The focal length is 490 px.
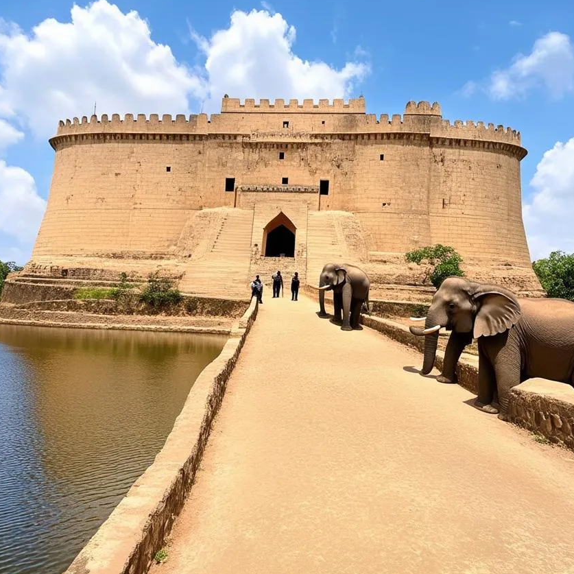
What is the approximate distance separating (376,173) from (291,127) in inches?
247

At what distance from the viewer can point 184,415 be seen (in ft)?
15.5

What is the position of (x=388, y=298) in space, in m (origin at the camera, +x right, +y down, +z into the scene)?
(4.73, 0.54, 22.81)

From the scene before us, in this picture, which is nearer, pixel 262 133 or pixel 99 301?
pixel 99 301

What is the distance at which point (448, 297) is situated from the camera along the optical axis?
726 centimetres

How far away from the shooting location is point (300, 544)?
288cm

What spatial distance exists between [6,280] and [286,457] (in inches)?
1143

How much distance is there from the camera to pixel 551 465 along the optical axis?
443cm

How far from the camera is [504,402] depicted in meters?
5.95

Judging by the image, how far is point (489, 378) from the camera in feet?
21.4

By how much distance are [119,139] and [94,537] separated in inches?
1274

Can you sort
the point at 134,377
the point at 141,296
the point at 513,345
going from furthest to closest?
the point at 141,296 → the point at 134,377 → the point at 513,345

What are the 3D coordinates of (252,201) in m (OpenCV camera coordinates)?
(-2.02, -4.95, 28.95)

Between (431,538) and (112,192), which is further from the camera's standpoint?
(112,192)

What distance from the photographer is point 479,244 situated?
96.3ft

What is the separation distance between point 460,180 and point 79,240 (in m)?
23.7

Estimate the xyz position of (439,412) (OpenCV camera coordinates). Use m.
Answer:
(1.86, 1.53, 5.92)

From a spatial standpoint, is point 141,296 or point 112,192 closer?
point 141,296

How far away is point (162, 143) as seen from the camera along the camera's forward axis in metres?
31.4

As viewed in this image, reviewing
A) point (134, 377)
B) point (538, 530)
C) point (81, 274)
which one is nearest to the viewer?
point (538, 530)

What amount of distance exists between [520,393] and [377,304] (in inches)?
520

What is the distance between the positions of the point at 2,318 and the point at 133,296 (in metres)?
7.13

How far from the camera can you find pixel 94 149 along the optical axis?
31.9 metres
